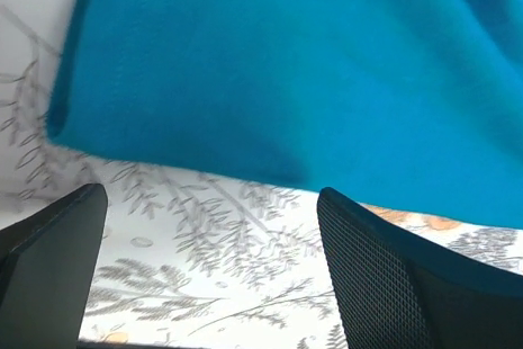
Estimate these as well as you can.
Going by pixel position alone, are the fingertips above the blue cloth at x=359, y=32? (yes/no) no
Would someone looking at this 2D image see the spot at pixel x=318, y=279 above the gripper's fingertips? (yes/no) no
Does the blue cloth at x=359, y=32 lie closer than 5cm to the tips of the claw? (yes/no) no
